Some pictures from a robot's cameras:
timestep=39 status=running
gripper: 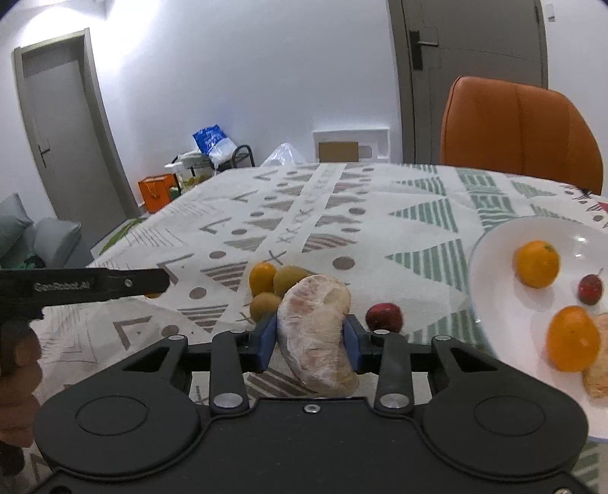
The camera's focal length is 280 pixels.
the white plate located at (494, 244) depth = 18.6 cm
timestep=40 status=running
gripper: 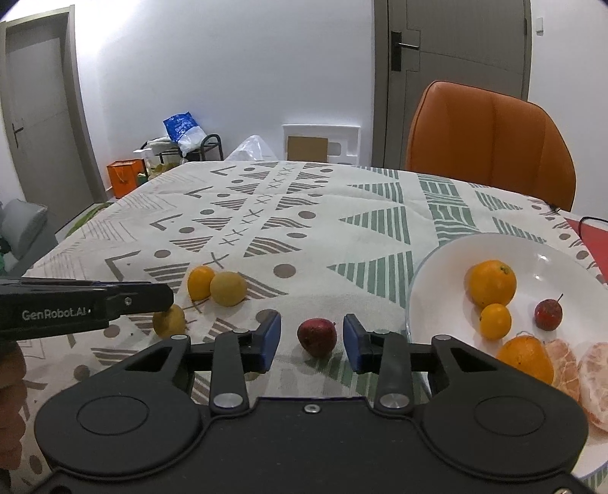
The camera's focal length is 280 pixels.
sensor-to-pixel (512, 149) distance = 54.0 cm
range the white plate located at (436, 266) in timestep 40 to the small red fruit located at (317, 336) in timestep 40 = 9.7 cm
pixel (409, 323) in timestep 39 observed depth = 18.1 cm
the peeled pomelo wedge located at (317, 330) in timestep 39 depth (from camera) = 11.5 cm
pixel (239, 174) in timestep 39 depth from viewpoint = 51.7 cm
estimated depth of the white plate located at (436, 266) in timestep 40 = 18.8 cm
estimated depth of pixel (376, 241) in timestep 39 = 26.1 cm
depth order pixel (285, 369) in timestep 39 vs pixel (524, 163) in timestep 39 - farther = Pixel (524, 163) in timestep 39
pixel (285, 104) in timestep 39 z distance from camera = 158.8 cm
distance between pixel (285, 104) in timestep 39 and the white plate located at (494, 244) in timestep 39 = 169.5 cm
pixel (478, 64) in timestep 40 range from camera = 106.7 cm
